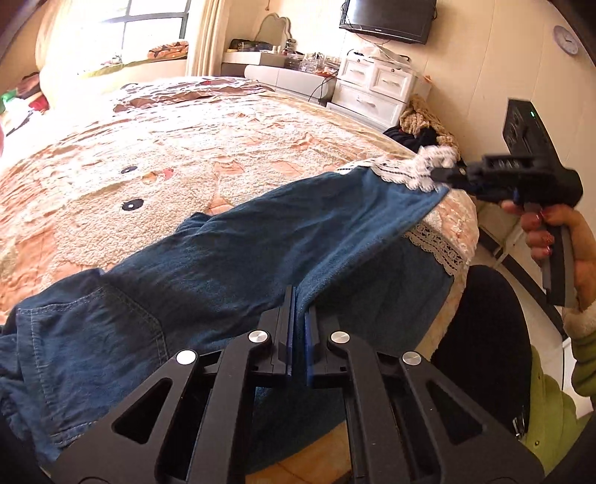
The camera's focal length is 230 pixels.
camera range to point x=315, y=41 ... 152.0 cm
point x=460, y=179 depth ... 19.4 cm
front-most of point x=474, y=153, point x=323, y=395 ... Point x=323, y=395
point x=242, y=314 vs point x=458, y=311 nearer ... Point x=242, y=314
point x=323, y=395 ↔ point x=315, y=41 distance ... 235.3 cm
